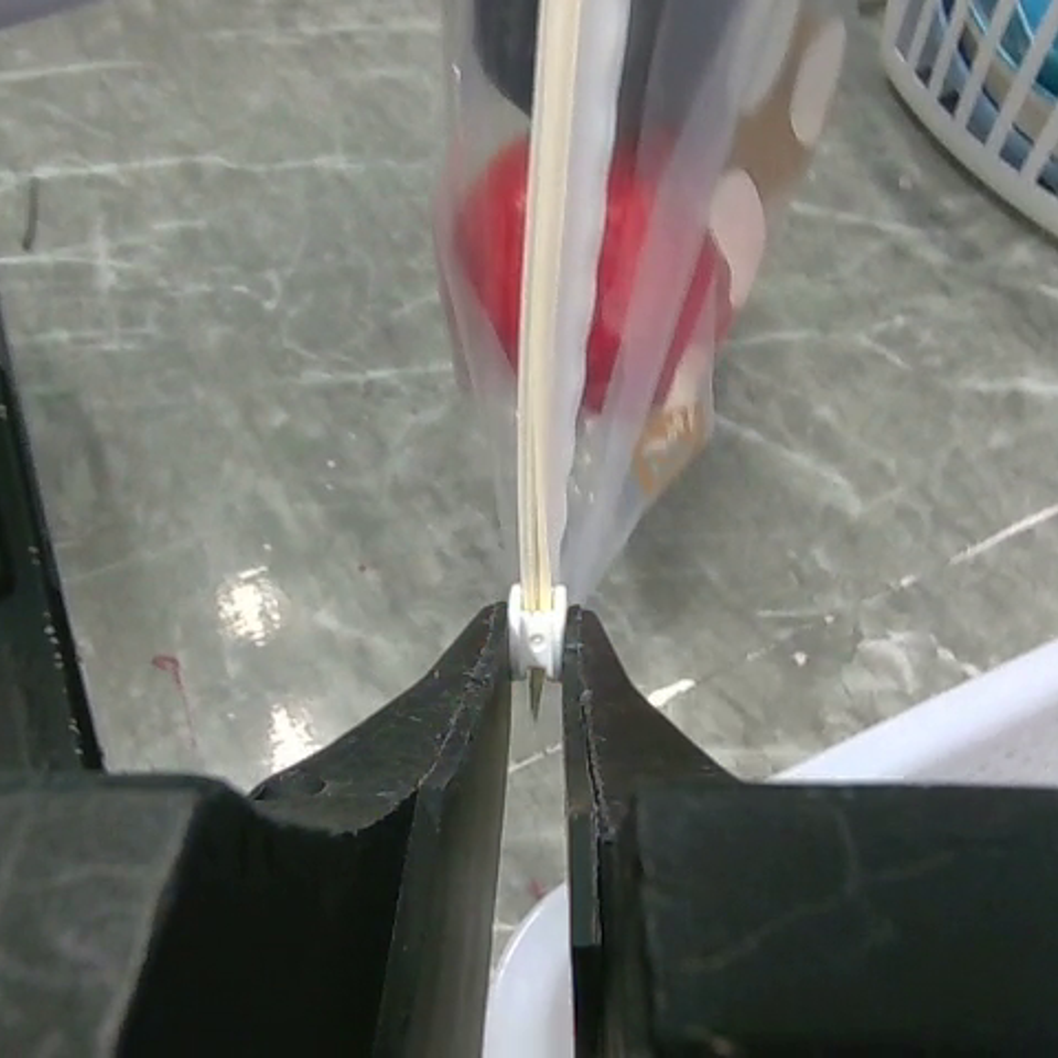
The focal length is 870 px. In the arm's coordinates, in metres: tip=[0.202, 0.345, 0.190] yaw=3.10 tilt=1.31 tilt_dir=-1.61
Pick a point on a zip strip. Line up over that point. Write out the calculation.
Zip strip: at (547, 331)
Where the gripper would land: (537, 632)
Gap right in the image ≈ 0.003 m
Gap up in the image ≈ 0.036 m
Image right, in the arm's axes = (cos(yaw), sin(yaw)) = (cos(3.10), sin(3.10)) = (-0.999, 0.042)
Image up, in the arm's axes = (-sin(yaw), cos(yaw)) = (-0.042, -0.999)
Move = gap right × image right + gap up × image up = 0.003 × (-0.999, 0.042) + 0.036 × (-0.042, -0.999) = (-0.005, -0.036) m
New position = tip + move = (0.202, 0.345) + (-0.005, -0.036) = (0.197, 0.309) m
Distance to move = √((-0.005)² + (-0.036)²) = 0.036 m
Lined up to begin with (within 0.02 m)? 0.036 ≥ 0.02, so no
